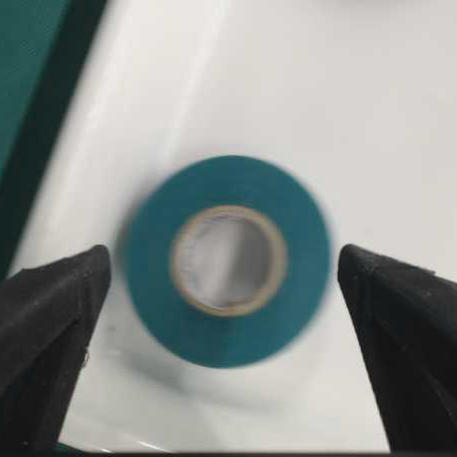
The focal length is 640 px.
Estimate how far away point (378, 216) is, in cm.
22.0
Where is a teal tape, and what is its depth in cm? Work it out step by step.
Location: (213, 341)
Opposite edges: (137, 307), (320, 215)
Apparent size = sqrt((320 - 137)^2 + (307 - 215)^2) = 205 px
Physical size: about 6.8 cm
Depth = focal length * physical size / apparent size = 640 * 6.8 / 205 = 21.2 cm
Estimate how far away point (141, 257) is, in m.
0.213
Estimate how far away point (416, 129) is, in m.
0.222
